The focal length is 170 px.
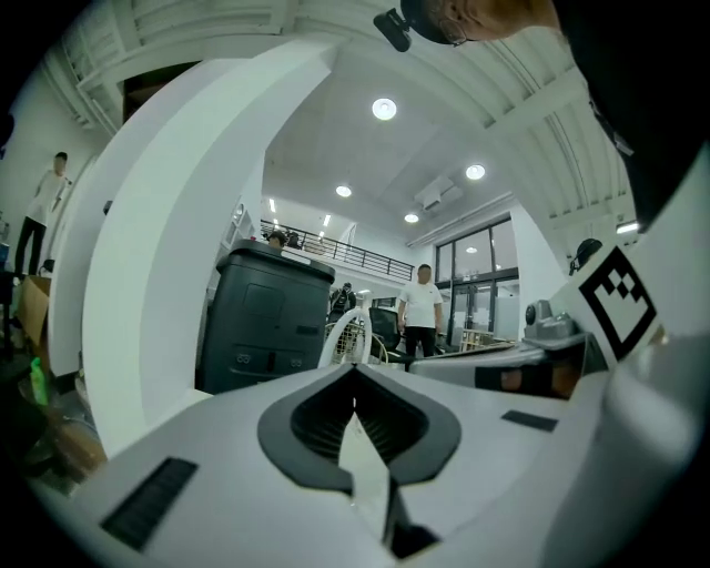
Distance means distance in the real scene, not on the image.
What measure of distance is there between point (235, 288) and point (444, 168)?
547.2 cm

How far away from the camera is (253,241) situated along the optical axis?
584mm

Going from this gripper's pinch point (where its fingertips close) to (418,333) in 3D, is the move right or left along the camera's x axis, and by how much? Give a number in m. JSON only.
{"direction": "right", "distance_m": 0.846}

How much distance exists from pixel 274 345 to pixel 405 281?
670.3 cm

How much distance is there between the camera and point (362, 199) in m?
5.54

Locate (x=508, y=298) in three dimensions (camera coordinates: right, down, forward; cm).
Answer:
(438.6, 41.2, 372.5)

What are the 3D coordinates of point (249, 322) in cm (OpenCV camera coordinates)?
(-42.0, 15.3, 60.2)

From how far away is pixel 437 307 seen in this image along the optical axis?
7.098ft

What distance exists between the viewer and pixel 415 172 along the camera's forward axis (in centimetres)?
417.9

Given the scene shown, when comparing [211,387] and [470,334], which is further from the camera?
[470,334]

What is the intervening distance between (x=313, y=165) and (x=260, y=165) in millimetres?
2810

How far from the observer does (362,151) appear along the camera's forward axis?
3.85 metres

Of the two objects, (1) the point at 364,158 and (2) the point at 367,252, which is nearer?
(1) the point at 364,158

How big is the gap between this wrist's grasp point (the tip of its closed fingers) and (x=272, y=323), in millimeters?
653

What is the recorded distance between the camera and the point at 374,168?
4.31 meters

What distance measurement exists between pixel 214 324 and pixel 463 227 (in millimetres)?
6596

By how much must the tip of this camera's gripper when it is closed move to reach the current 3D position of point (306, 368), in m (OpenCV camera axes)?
(-0.228, 0.346, 0.616)

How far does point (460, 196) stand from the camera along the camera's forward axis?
452.7 cm

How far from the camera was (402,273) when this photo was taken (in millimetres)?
6926

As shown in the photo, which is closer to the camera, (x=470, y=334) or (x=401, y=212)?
(x=470, y=334)

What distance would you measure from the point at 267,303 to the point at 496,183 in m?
6.22

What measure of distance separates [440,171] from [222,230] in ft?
17.95

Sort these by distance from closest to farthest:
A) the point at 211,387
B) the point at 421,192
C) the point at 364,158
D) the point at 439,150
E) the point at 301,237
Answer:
the point at 211,387, the point at 439,150, the point at 364,158, the point at 421,192, the point at 301,237

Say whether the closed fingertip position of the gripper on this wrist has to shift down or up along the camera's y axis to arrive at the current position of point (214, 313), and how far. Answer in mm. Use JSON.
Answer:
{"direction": "down", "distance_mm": 62}

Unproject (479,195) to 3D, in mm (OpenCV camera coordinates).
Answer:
(4031, -2837, 4227)

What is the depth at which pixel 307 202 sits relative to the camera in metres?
5.72

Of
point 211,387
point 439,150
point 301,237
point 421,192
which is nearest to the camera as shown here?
point 211,387
